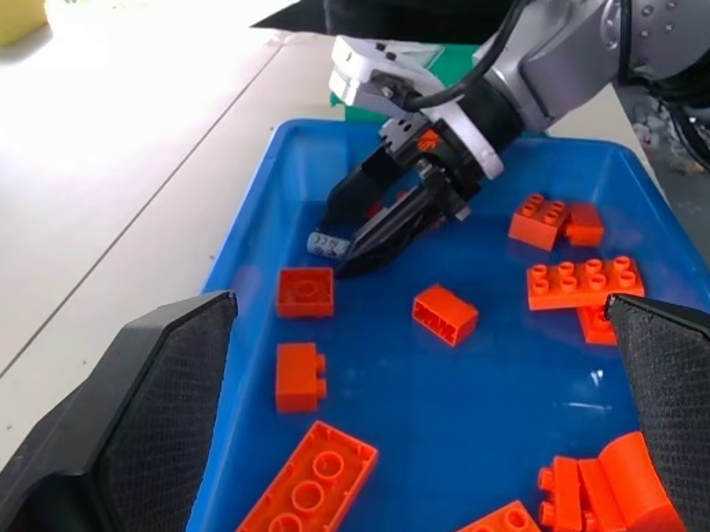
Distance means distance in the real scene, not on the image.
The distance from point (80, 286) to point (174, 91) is 29 cm.
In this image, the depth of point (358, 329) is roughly 29 cm.
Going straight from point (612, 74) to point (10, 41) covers 66 cm.
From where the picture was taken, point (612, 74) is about 28 cm away.
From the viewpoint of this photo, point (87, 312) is 31 cm away.
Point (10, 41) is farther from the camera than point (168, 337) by 55 cm.
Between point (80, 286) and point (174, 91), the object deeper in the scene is point (174, 91).
